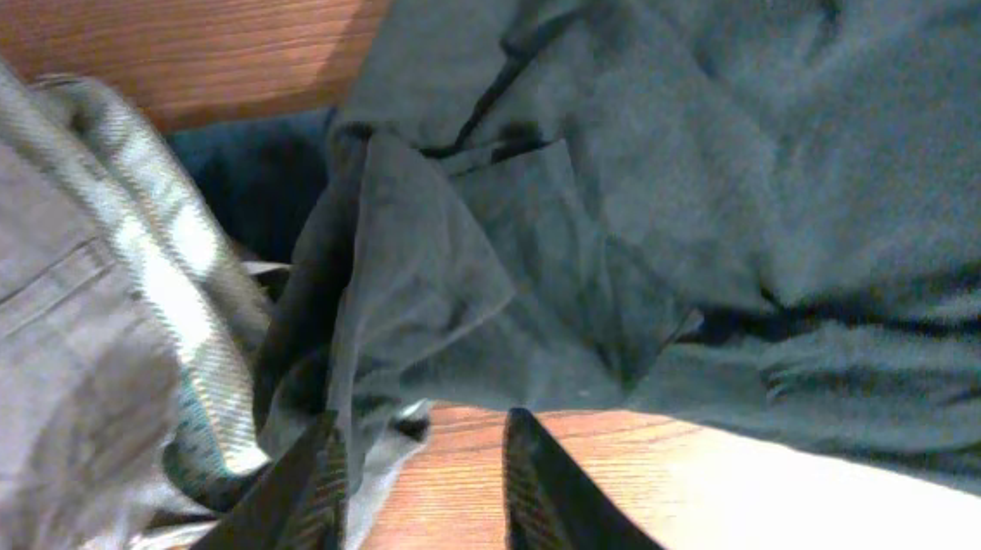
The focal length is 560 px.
**The dark cloth at [644, 220] closer than 24 cm to the fingertips?**
yes

**Sideways move to line up with the fabric at [71, 300], please.**
12.6 cm to the left

**Moving forward 6 cm along where it's aimed, does the hand stay short of the fabric at [71, 300]?**
yes

